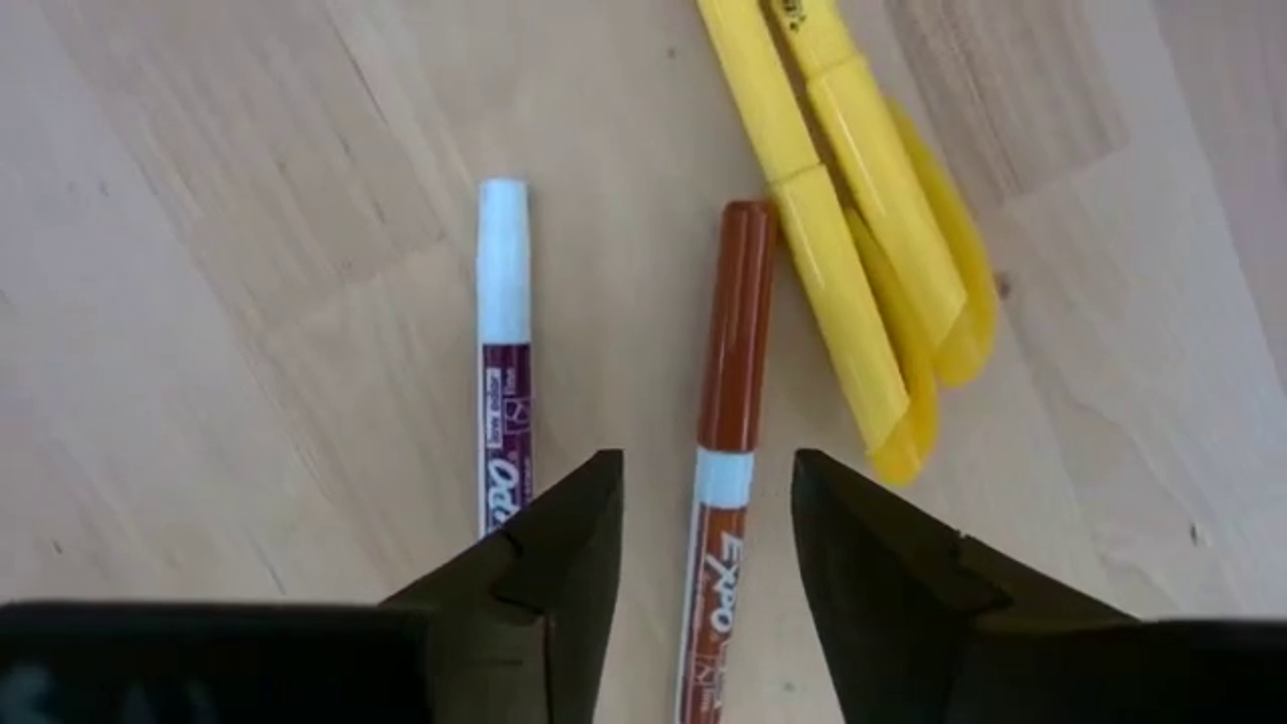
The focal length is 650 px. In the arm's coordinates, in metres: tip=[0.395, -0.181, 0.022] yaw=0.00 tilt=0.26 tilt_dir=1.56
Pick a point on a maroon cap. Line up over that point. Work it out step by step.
Maroon cap: pixel (734, 344)
Spot straight below the gripper: (703, 467)
Gap right in the picture: about 0.006 m
Gap up in the picture: about 0.023 m
Picture right, in the arm's axes = (cos(yaw), sin(yaw)) = (cos(0.00), sin(0.00)) = (1.000, 0.000)
Picture up, in the arm's axes = (-sin(yaw), cos(yaw)) = (0.000, 1.000)
Move = gap right * picture right + gap up * picture up = 0.006 * (1.000, 0.000) + 0.023 * (0.000, 1.000) = (0.006, 0.023) m
Target = tip + move = (0.395, -0.181) + (0.006, 0.023) = (0.401, -0.158) m
Distance to move = sqrt(0.006^2 + 0.023^2) = 0.024 m
Already lined up (within 0.02 m)? 0.024 >= 0.02, so no
